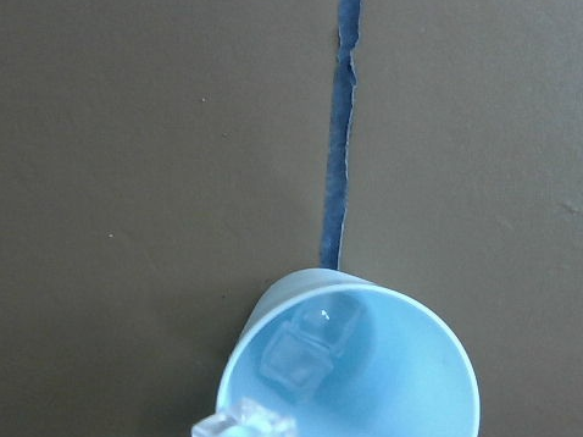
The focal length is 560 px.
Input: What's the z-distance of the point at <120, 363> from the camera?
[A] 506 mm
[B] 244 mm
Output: B
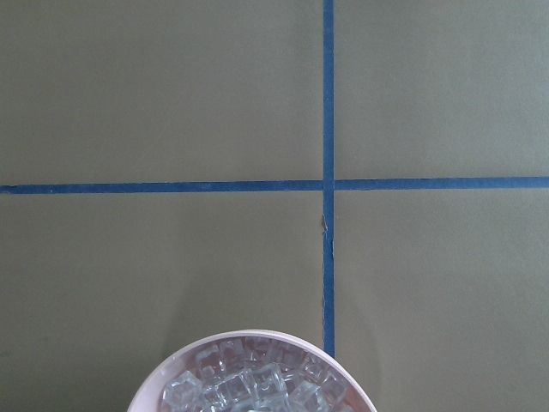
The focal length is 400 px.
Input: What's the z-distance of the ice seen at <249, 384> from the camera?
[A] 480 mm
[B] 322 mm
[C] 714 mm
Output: B
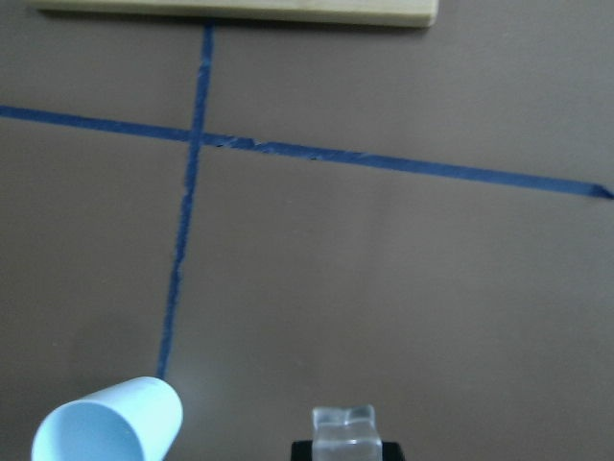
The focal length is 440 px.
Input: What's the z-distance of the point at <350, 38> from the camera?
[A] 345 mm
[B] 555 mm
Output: A
